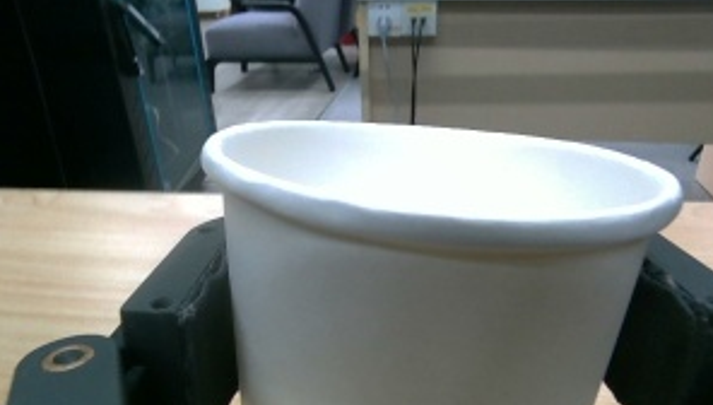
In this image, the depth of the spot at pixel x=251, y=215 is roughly 6.3 cm.
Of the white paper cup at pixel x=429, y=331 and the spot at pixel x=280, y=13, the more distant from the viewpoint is the spot at pixel x=280, y=13.
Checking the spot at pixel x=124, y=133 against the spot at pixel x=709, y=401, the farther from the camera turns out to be the spot at pixel x=124, y=133.
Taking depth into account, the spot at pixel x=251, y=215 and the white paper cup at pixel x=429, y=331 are 2.5 cm apart.
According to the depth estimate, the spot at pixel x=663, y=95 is 128.6 cm from the camera.
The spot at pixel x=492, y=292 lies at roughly 5.5 cm from the camera.
